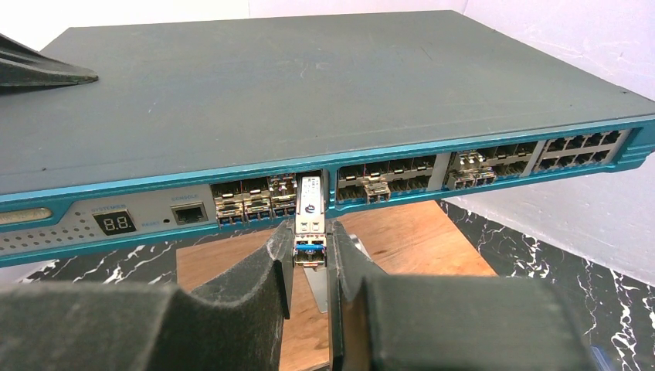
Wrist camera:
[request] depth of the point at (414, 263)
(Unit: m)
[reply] 0.498 m
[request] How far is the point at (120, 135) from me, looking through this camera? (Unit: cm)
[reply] 18.3 cm
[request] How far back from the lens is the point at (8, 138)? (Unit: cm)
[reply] 17.9 cm
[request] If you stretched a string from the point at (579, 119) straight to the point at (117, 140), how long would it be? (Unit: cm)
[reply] 27.1 cm
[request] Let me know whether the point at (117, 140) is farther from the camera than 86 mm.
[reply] yes
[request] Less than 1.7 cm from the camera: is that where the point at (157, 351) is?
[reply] no
